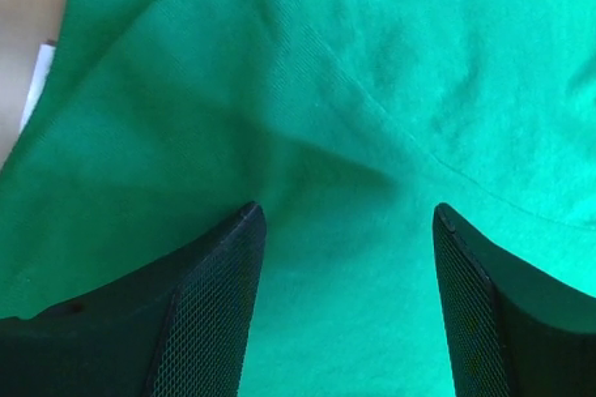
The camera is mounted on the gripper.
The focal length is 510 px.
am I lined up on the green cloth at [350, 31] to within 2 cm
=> No.
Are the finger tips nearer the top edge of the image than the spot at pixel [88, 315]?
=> Yes.
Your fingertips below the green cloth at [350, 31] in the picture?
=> Yes.
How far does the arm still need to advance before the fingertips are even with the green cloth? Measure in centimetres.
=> 3.4 cm.
